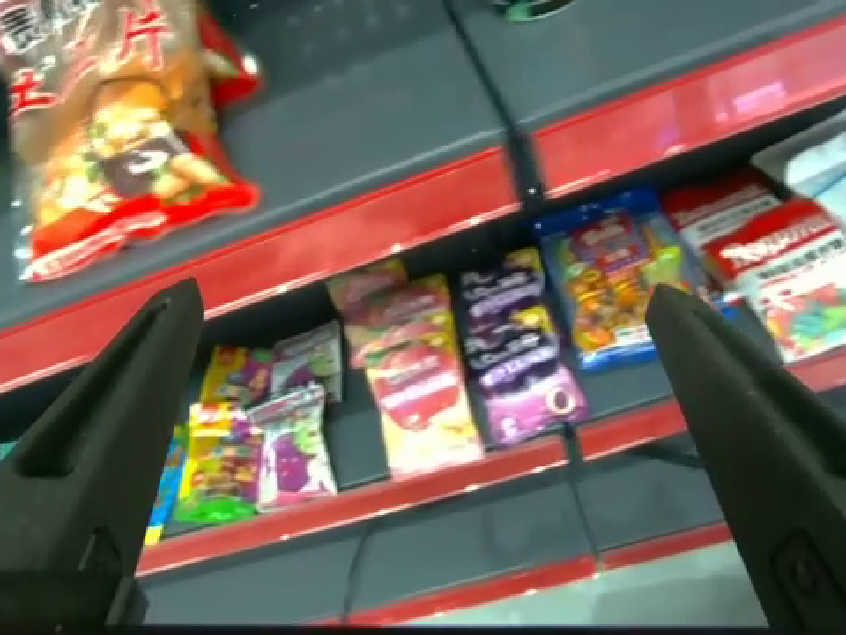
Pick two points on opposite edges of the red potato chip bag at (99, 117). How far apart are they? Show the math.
Physical size ≈ 14.3 cm
Endpoints: (13, 138), (207, 93)
Size in pixels = √((207 − 13)² + (138 − 93)²) = 199 px
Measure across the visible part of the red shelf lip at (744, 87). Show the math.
Physical size ≈ 4.0 cm
Endpoints: (733, 56), (758, 126)
Size in pixels = √((758 − 733)² + (126 − 56)²) = 74 px
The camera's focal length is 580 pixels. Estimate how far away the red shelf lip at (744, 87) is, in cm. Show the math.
Distance from the camera = focal length × physical size / size in pixels = 580 × 4.0 / 74 = 31.4 cm
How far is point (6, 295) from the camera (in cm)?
41.2
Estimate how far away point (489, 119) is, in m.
0.34
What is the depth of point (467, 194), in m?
0.34
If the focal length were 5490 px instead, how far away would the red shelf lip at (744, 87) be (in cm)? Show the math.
Distance from the camera = focal length × physical size / size in pixels = 5490 × 4.0 / 74 = 296.8 cm
